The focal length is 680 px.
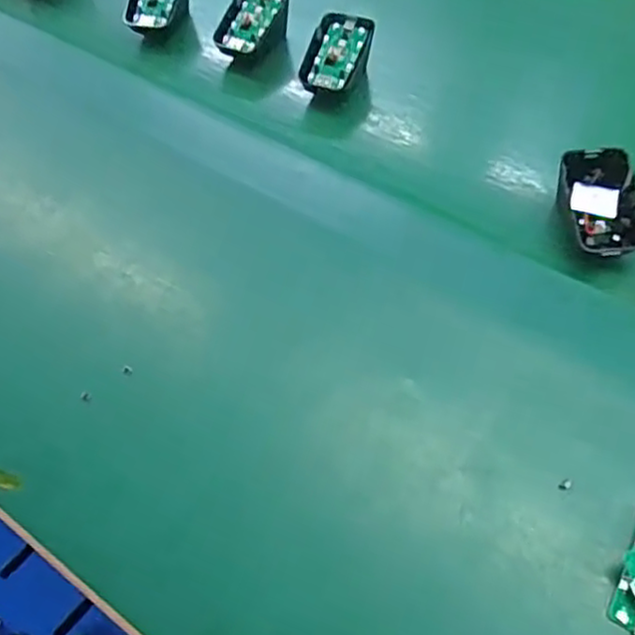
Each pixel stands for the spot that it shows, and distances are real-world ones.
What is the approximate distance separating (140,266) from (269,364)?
0.366 ft

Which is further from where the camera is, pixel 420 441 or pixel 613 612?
pixel 420 441

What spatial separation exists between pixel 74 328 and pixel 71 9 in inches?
15.60

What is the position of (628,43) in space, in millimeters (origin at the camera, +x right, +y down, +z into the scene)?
(316, -278, 686)

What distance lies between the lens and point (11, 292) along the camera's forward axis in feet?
1.383

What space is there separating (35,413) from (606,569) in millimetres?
304

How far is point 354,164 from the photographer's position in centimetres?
48.1

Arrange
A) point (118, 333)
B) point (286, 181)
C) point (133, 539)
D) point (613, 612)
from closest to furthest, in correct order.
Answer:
point (613, 612) → point (133, 539) → point (118, 333) → point (286, 181)

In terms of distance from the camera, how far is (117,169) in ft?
1.593

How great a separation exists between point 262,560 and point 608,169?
313 mm

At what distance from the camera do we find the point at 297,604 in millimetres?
327

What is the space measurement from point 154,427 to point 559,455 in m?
0.215

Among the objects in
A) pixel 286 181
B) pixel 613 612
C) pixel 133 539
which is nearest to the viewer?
pixel 613 612

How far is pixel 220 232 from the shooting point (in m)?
0.445

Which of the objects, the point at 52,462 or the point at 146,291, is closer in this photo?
the point at 52,462

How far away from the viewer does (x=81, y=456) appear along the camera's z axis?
0.363m

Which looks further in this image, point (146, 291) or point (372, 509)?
point (146, 291)

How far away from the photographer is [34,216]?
1.528 feet

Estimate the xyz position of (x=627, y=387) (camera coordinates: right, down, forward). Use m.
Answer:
(0.166, 0.037, 0.362)

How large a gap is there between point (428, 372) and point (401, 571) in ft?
0.355

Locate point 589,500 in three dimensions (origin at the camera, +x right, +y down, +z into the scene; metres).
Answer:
(0.133, 0.090, 0.333)

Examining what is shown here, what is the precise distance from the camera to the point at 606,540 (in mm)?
322

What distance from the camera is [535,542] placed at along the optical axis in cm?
32.8
